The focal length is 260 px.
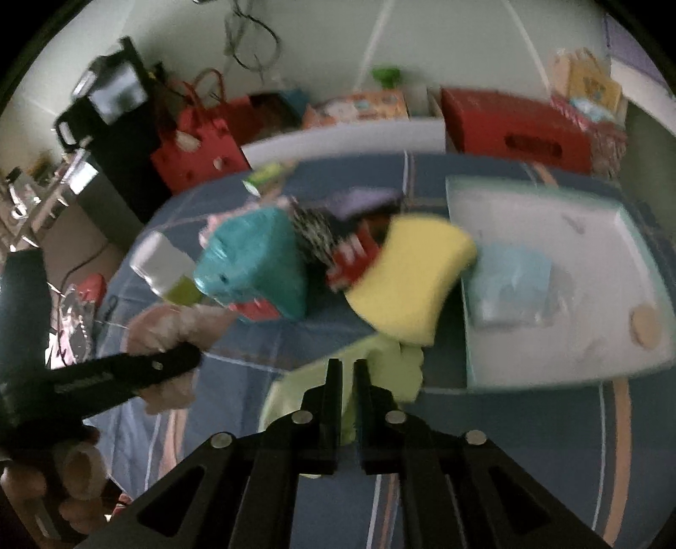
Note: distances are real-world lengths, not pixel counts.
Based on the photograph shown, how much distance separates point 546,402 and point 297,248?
0.256 m

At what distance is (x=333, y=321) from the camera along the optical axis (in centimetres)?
23.3

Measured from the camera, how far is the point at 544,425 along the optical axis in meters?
0.139

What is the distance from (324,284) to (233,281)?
0.100m

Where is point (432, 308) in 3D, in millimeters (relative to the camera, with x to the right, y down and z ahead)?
(61, 7, 168)

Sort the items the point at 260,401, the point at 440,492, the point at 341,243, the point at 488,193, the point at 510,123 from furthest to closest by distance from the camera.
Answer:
the point at 510,123 > the point at 488,193 > the point at 341,243 > the point at 260,401 > the point at 440,492

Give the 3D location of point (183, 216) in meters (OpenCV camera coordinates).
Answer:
(-0.304, -0.157, 0.417)

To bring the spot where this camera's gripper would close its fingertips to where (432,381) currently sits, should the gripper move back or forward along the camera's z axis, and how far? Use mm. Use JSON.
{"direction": "forward", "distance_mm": 55}

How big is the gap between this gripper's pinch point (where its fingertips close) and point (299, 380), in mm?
85

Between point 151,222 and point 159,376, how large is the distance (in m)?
0.512

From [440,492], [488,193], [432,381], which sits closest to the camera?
[440,492]

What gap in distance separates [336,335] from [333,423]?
14.7cm

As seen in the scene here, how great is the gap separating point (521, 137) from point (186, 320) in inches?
23.92

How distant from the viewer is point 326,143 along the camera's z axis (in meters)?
0.427

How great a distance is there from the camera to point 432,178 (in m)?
0.317

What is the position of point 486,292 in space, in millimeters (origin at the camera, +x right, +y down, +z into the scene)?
(112, -4, 179)

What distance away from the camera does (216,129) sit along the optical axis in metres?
0.423

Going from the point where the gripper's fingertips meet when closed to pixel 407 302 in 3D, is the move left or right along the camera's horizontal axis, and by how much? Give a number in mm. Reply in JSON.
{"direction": "right", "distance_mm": 45}

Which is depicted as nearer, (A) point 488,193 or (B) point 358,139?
(A) point 488,193

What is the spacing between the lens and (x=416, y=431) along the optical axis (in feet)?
0.230

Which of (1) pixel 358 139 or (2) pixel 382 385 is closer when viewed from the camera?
(2) pixel 382 385

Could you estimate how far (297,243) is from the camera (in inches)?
9.07

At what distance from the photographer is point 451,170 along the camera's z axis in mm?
322

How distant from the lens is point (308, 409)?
0.285 ft

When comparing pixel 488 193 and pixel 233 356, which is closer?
pixel 233 356

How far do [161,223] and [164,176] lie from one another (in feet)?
0.742

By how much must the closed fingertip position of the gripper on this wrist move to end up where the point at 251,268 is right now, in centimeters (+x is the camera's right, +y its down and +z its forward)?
(-6.5, -5.7, 4.6)
